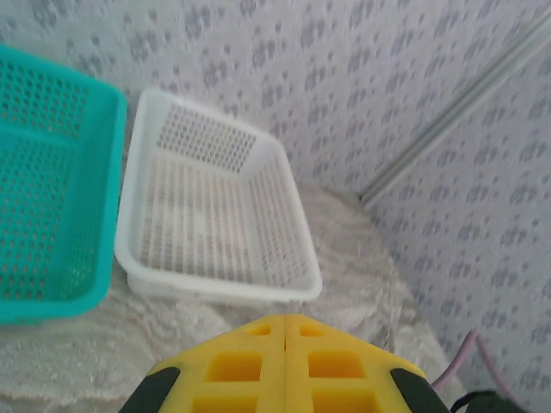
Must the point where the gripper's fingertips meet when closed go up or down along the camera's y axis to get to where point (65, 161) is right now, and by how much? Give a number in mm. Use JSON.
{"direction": "up", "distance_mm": 101}

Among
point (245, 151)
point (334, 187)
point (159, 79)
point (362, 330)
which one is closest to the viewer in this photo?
point (159, 79)

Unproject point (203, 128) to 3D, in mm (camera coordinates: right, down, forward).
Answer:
(-135, -139, 598)

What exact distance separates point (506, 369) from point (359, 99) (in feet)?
1.997

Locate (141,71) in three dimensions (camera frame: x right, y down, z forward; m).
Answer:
(-0.213, -0.209, 0.518)

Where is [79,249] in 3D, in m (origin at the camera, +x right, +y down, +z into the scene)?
(-0.215, 0.046, 0.360)

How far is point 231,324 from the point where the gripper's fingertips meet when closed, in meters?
0.396

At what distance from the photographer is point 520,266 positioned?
656 mm

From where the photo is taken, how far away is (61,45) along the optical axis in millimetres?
457

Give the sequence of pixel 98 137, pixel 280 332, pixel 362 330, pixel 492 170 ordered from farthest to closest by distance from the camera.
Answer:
pixel 492 170, pixel 362 330, pixel 98 137, pixel 280 332

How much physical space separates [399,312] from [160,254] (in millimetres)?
490

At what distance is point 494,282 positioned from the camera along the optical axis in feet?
2.257

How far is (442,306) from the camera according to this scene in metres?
0.766

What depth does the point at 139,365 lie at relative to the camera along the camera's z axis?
1.204 feet

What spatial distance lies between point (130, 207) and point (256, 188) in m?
0.280

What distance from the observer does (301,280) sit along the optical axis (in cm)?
46.5

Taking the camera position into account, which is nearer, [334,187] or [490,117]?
[490,117]

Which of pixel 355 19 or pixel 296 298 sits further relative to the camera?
pixel 355 19

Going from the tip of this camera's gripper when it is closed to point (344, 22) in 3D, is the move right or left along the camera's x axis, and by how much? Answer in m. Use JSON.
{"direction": "right", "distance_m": 0.107}

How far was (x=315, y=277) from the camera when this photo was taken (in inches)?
17.92

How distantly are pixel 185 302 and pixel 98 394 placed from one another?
0.462ft

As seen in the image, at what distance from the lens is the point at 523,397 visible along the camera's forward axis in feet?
2.050

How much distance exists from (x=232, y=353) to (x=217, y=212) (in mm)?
516

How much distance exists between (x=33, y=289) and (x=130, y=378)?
0.140m

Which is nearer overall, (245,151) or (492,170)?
(245,151)

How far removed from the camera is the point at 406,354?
617mm

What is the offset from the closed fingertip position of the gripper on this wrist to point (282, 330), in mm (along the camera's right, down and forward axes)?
(-1, -6, -14)
